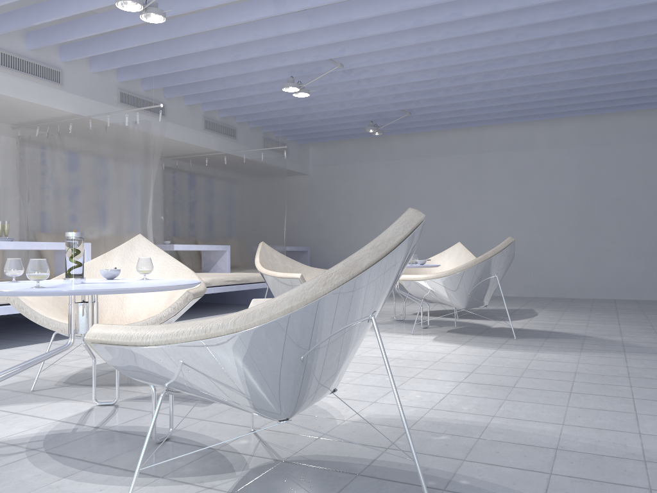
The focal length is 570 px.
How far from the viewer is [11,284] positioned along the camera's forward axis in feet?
6.55

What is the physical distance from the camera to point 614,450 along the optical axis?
1832 millimetres

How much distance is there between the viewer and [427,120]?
8.10m

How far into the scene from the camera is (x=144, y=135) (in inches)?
203

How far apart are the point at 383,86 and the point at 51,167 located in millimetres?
3666

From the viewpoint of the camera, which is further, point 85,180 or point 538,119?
point 538,119

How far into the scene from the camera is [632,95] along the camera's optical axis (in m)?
6.66

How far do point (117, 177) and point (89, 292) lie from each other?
12.8 ft

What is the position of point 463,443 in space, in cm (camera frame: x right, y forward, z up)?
(45, 191, -66)

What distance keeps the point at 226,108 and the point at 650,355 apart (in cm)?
576

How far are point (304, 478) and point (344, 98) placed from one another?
5680 mm

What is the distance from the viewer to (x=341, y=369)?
1.58 meters

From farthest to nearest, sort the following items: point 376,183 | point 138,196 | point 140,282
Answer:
point 376,183 → point 138,196 → point 140,282

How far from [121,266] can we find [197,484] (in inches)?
75.8

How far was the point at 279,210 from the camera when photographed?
23.3 feet

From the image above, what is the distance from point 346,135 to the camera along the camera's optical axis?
904 cm

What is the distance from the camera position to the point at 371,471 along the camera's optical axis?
65.5 inches

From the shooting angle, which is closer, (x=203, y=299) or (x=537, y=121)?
(x=203, y=299)

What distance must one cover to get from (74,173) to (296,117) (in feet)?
10.6

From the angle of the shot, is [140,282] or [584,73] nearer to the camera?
[140,282]

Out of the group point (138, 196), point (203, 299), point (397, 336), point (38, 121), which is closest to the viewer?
point (397, 336)

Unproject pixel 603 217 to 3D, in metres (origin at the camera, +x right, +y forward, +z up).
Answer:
(3.78, 7.82, 0.39)

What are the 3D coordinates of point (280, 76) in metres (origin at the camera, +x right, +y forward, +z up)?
(-0.50, 5.91, 1.76)
